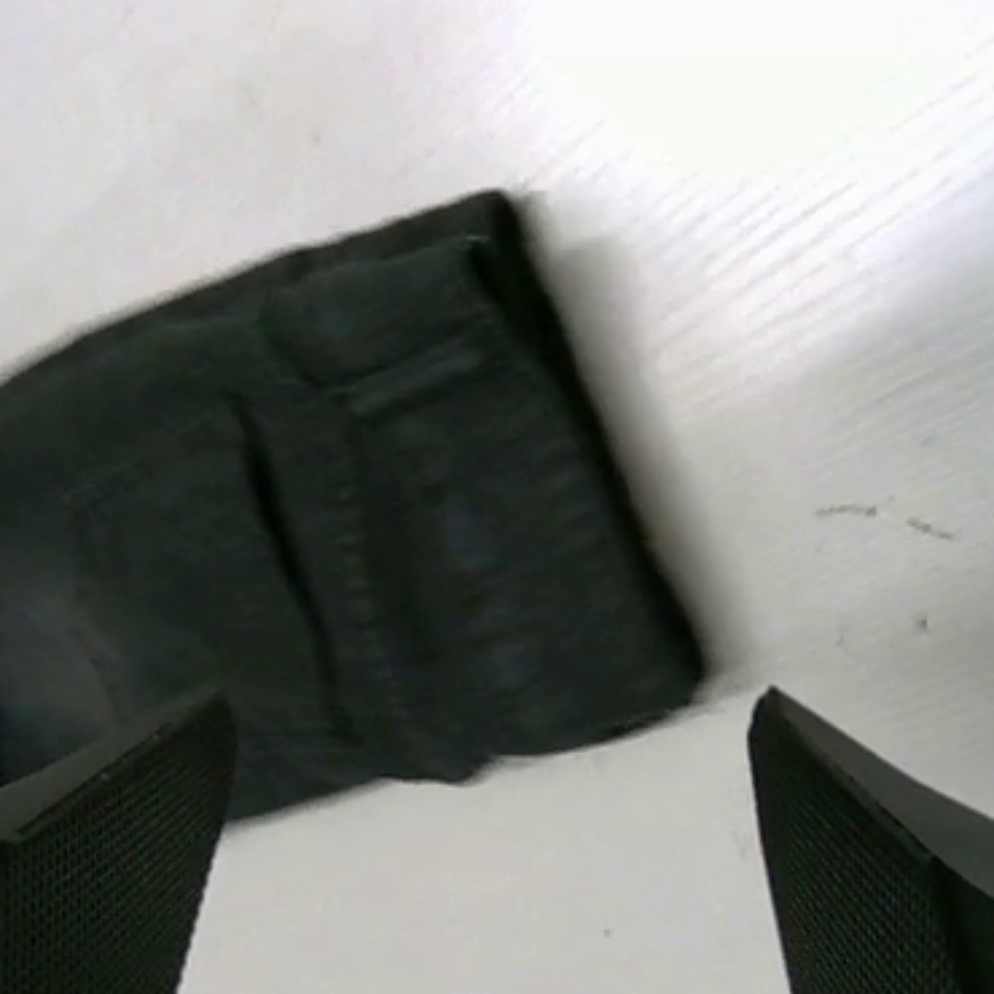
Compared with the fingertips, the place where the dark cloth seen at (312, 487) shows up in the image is higher.
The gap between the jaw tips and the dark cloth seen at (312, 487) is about 19 centimetres.
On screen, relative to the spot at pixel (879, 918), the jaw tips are higher.
